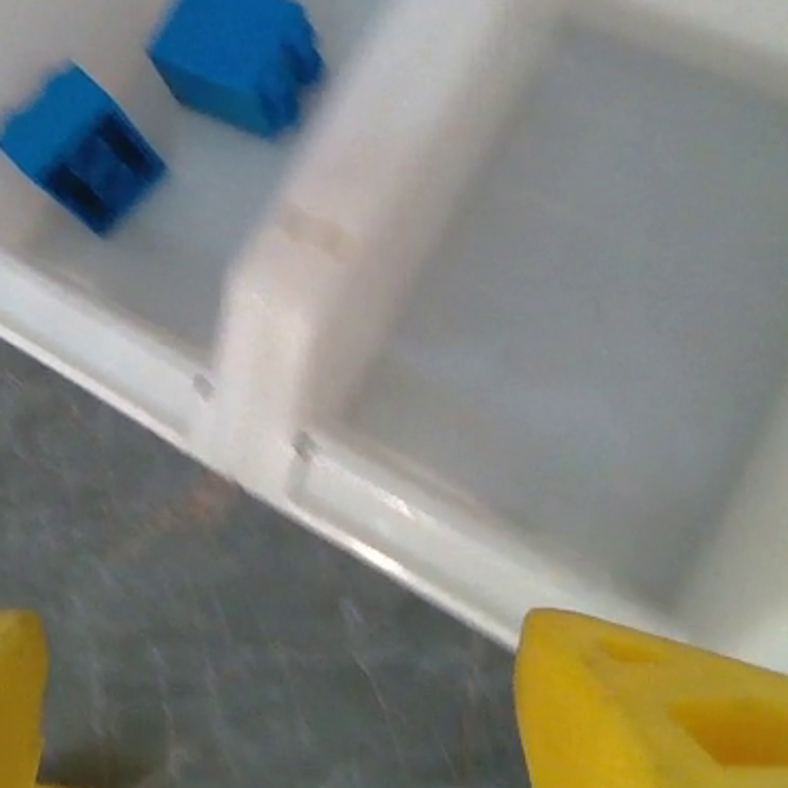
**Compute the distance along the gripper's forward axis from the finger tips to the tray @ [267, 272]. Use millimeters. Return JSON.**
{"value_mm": 92}

